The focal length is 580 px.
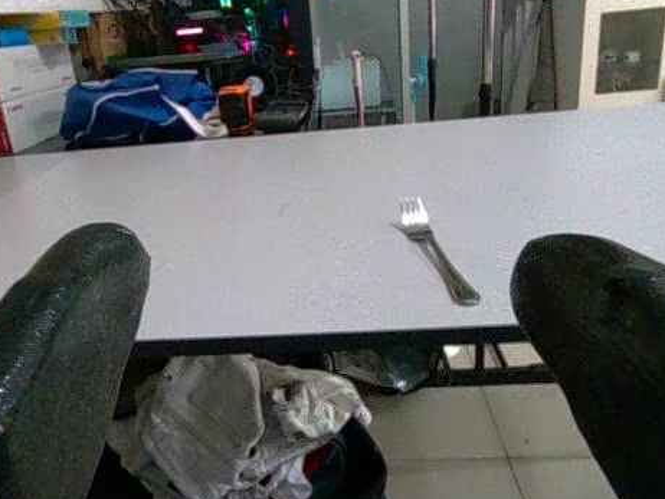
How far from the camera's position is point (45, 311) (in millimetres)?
67

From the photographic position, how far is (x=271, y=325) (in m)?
0.401

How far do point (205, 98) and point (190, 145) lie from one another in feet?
0.883

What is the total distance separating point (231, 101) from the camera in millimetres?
1102

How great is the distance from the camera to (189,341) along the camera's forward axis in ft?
1.282

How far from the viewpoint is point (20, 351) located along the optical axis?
0.062 meters

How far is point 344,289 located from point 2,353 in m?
0.384

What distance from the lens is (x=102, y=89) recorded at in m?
1.088

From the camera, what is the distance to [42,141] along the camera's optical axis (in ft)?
3.892

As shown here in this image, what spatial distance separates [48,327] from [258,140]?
94.7cm

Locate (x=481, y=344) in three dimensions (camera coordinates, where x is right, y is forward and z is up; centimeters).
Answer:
(9.4, 38.5, -6.0)

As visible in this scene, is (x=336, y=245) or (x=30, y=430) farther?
(x=336, y=245)

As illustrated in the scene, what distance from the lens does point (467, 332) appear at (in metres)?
0.384

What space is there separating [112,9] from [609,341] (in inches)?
64.52

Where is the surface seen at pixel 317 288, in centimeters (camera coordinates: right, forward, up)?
(-1.2, 44.7, -2.9)

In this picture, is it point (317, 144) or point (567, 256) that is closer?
point (567, 256)

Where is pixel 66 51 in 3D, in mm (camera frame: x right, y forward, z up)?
(-623, 1298, 465)

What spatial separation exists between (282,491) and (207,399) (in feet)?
0.597

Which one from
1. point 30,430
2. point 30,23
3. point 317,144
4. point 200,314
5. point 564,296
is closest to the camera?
point 30,430

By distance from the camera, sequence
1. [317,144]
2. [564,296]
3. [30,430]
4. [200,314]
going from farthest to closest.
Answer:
[317,144], [200,314], [564,296], [30,430]

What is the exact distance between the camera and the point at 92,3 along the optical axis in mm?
1354

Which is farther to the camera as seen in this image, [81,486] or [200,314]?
[200,314]

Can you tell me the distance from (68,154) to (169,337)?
0.735 m
